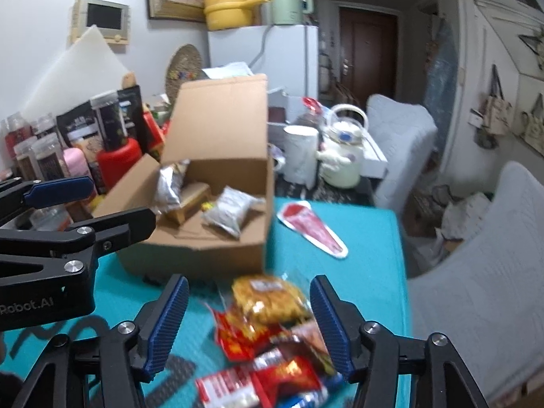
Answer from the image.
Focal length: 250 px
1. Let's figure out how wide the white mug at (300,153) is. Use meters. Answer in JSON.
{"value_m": 0.076}
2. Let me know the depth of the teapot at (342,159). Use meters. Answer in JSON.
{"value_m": 0.490}
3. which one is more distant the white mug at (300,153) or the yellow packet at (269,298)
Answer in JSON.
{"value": "white mug"}
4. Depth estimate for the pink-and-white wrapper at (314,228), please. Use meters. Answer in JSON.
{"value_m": 0.417}
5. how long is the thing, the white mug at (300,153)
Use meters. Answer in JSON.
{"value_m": 0.140}
